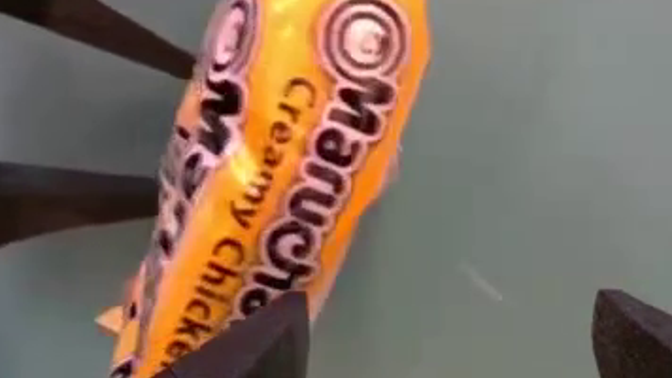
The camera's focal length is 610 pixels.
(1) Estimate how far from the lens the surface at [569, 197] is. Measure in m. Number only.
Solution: 0.162
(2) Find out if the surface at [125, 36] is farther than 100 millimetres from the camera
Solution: yes
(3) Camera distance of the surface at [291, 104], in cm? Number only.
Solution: 11.3
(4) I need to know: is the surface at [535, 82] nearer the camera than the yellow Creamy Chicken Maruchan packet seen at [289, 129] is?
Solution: no
